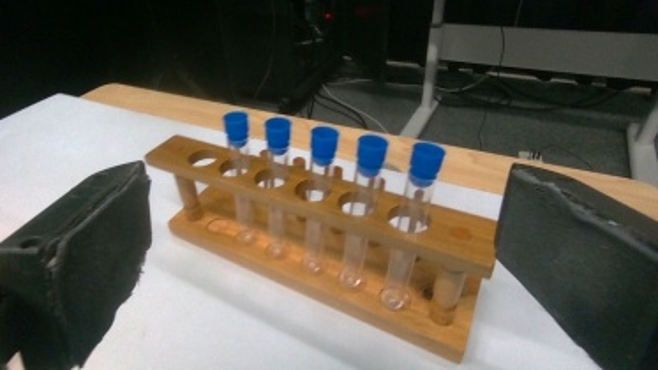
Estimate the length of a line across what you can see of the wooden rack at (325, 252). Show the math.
Physical size ≈ 22.8 cm
Edge pixels: (177, 186), (476, 292)
Size in pixels = √((476 − 177)² + (292 − 186)²) = 317 px
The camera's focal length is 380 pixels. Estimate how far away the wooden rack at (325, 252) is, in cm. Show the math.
Distance from the camera = focal length × physical size ÷ size in pixels = 380 × 22.8 ÷ 317 = 27.3 cm
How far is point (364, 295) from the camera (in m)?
0.26
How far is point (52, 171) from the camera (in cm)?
44.6
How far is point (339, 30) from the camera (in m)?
2.15
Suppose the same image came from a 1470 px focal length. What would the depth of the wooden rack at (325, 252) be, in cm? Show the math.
Distance from the camera = focal length × physical size ÷ size in pixels = 1470 × 22.8 ÷ 317 = 105.7 cm
